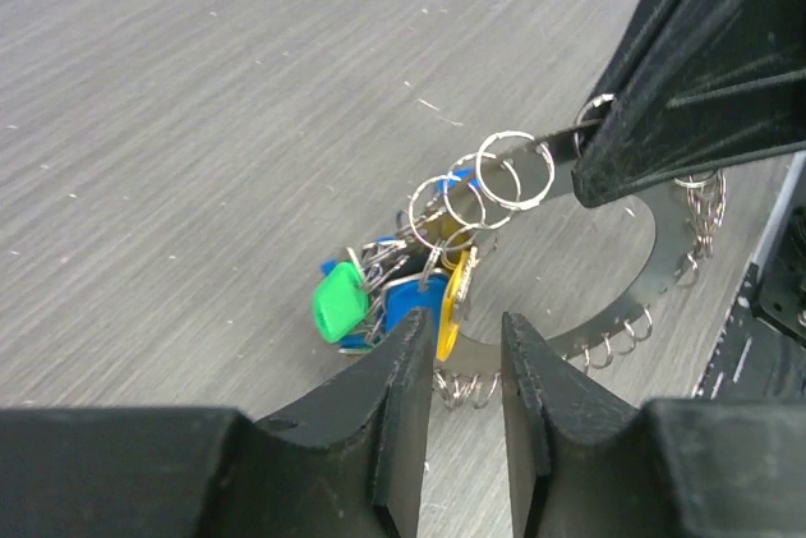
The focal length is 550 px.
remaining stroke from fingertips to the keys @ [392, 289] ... 2.5 cm.
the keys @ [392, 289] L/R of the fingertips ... Left.
